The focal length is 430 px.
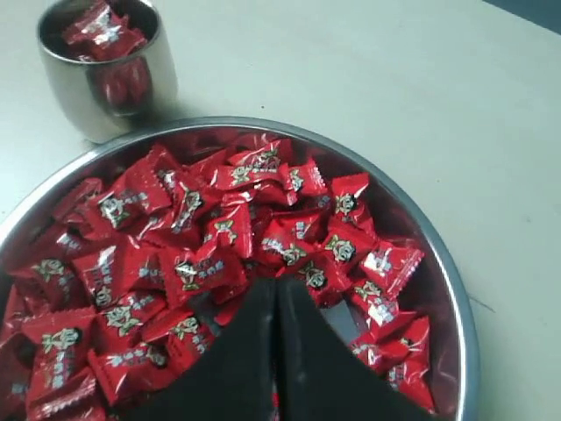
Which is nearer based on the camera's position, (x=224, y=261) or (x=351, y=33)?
(x=224, y=261)

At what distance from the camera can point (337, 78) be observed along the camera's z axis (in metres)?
0.350

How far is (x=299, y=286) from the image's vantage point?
0.108 metres

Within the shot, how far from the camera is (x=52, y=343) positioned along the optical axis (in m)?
0.192

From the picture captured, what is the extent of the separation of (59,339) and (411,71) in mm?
316

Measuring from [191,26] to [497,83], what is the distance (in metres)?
0.262

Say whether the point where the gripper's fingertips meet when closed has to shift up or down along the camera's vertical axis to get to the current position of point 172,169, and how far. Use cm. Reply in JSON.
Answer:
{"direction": "up", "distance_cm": 4.4}

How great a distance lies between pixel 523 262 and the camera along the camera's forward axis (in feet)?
0.879

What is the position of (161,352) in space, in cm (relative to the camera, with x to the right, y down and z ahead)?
(-5.6, 7.6, 20.6)

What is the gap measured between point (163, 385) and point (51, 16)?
0.676ft

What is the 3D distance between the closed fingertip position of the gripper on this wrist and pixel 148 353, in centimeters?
11.0

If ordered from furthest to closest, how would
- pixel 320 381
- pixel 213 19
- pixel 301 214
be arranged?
1. pixel 213 19
2. pixel 301 214
3. pixel 320 381

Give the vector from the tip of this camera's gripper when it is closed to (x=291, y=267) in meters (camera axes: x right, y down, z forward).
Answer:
(0.007, 0.008, 0.107)

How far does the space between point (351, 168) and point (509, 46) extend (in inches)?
9.82

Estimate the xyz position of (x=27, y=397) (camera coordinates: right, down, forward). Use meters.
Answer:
(-0.105, 0.086, 0.181)

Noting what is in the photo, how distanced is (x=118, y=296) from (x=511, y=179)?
265mm

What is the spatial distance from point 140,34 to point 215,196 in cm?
10.4

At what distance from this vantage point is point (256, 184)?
245 mm

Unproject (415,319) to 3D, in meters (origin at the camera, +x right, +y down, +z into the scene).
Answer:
(0.069, 0.065, 0.221)

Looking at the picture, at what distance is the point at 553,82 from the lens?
37.2 centimetres

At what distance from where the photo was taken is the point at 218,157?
26.6cm

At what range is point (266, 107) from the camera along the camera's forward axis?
325 millimetres

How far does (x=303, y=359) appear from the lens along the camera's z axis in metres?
0.076

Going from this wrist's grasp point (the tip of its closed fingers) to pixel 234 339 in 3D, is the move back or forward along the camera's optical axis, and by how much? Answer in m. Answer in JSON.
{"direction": "back", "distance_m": 0.037}

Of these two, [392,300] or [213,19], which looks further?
[213,19]

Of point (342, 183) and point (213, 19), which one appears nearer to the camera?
point (342, 183)

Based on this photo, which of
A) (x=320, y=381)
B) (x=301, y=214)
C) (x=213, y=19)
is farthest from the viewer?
(x=213, y=19)
